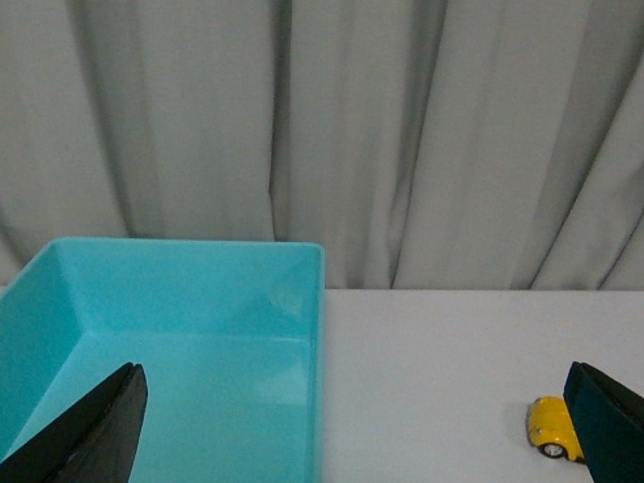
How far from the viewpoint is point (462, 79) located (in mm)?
441

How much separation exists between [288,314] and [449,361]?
153 millimetres

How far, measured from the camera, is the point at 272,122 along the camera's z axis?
455mm

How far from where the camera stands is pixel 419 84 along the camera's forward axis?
0.462 m

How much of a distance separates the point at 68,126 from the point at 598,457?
46.8 cm

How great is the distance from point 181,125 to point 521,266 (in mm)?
379

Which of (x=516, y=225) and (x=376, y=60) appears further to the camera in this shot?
(x=516, y=225)

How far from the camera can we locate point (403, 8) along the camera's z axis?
0.420m

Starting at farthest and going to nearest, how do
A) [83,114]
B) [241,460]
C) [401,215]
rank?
[401,215], [83,114], [241,460]

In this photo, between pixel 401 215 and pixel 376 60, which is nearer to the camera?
pixel 376 60

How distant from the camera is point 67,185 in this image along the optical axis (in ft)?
1.567

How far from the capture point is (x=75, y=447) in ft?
0.237

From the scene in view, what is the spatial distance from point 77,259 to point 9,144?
0.133 m

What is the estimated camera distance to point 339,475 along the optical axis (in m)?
0.372

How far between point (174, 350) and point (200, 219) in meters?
0.126

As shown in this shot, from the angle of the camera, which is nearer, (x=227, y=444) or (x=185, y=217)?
(x=227, y=444)

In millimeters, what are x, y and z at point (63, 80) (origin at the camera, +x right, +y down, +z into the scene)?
(-215, -134, 428)

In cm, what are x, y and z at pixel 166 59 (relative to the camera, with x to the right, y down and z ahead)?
(-12.6, -14.7, 42.2)

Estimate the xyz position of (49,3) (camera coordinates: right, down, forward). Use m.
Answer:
(-0.211, -0.184, 0.398)

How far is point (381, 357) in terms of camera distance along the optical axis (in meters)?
0.479

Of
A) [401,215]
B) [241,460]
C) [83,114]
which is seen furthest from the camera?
[401,215]

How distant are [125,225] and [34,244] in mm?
108

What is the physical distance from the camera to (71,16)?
405 mm
